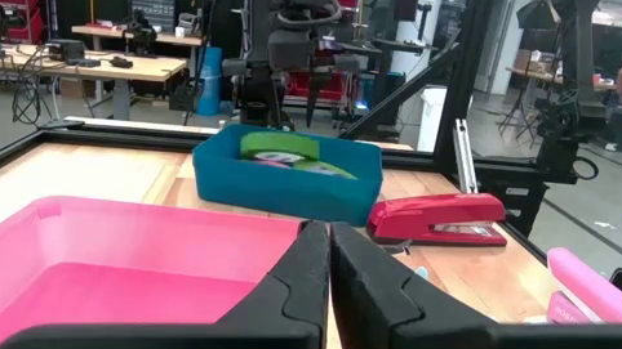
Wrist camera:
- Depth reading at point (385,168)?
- 0.79 m
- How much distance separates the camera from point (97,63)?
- 1.95 m
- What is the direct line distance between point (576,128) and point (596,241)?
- 2.30 m
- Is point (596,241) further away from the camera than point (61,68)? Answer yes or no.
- yes
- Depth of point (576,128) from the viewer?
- 0.79 m
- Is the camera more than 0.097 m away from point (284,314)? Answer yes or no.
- no
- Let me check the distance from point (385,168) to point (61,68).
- 1.67 m
